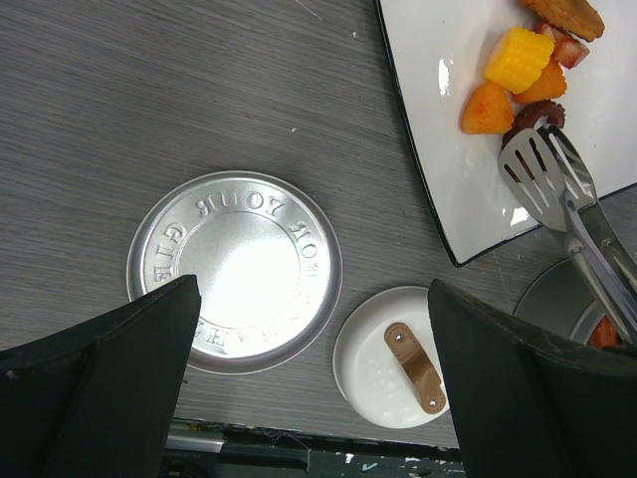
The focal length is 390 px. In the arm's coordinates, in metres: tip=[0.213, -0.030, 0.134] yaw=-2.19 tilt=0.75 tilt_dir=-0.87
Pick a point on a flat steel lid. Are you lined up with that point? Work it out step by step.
Flat steel lid: at (236, 269)
Going straight down, the gripper lands at: (274, 238)
Error right in the picture ≈ -0.026 m
Error up in the picture ≈ -0.021 m
Picture right, in the arm's axes = (cos(yaw), sin(yaw)) = (cos(-2.19), sin(-2.19)) = (-0.580, -0.814)
Picture up, in the arm's axes = (-sin(yaw), cos(yaw)) = (0.814, -0.580)
Move = error right × picture right + error up × picture up = -0.026 × (-0.580, -0.814) + (-0.021) × (0.814, -0.580) = (-0.002, 0.033) m
New position = tip + move = (0.213, -0.030) + (-0.002, 0.033) = (0.211, 0.003) m
Distance to move = √((-0.002)² + 0.033²) = 0.033 m
Lined up (within 0.02 m)? 0.033 ≥ 0.02, so no
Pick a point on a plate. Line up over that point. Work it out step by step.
Plate: at (468, 189)
Going straight down, the gripper lands at: (274, 238)
Error right in the picture ≈ 0.134 m
Error up in the picture ≈ 0.034 m
Picture right, in the arm's axes = (cos(yaw), sin(yaw)) = (cos(-2.19), sin(-2.19)) = (-0.580, -0.814)
Picture up, in the arm's axes = (-sin(yaw), cos(yaw)) = (0.814, -0.580)
Move = error right × picture right + error up × picture up = 0.134 × (-0.580, -0.814) + 0.034 × (0.814, -0.580) = (-0.050, -0.129) m
New position = tip + move = (0.213, -0.030) + (-0.050, -0.129) = (0.163, -0.159) m
Distance to move = √((-0.050)² + (-0.129)²) = 0.138 m
Lined up already (within 0.02 m)? 0.138 ≥ 0.02, so no
